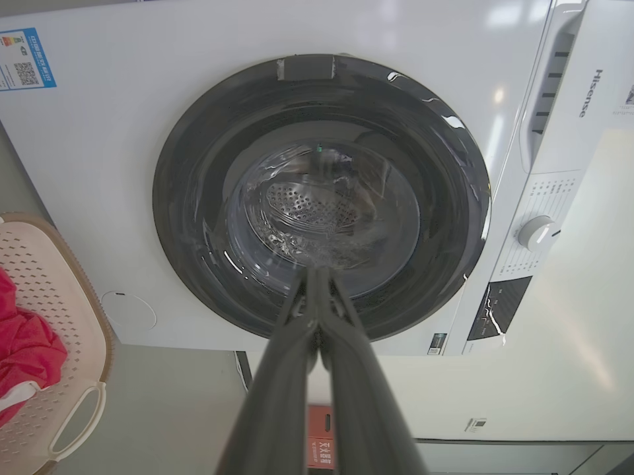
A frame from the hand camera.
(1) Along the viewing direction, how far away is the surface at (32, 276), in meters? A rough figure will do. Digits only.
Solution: 0.45
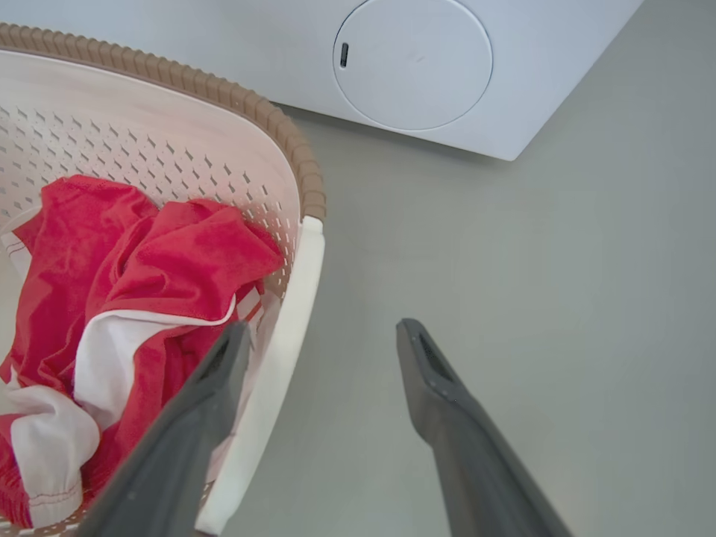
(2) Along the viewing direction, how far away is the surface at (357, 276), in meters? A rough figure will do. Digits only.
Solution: 0.31
